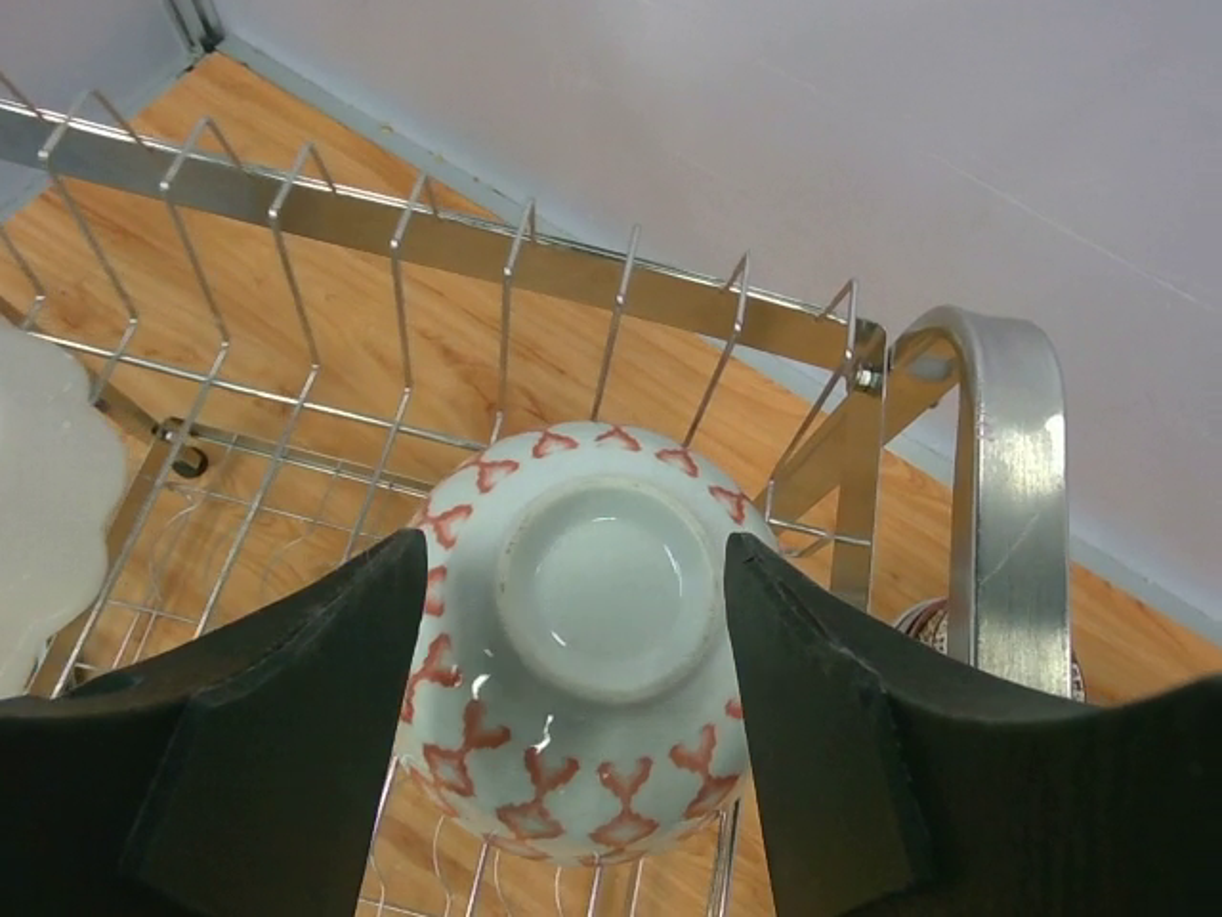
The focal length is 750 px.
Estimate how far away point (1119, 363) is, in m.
0.468
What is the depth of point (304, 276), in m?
0.618
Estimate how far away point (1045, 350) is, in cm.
16.4
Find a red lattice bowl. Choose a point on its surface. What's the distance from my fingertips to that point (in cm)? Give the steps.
Where the fingertips would meet: at (573, 552), depth ≈ 14.9 cm
Red lattice bowl: at (592, 612), depth ≈ 15.3 cm
Ahead = object depth - fingertip depth = 15.3 - 14.9 = 0.4 cm
Right of the fingertips ≈ 0.4 cm
Down from the fingertips ≈ 1.3 cm
Straight-line distance = sqrt(ahead^2 + right^2 + down^2) = sqrt(0.4^2 + 0.4^2 + 1.3^2) = 1.4 cm
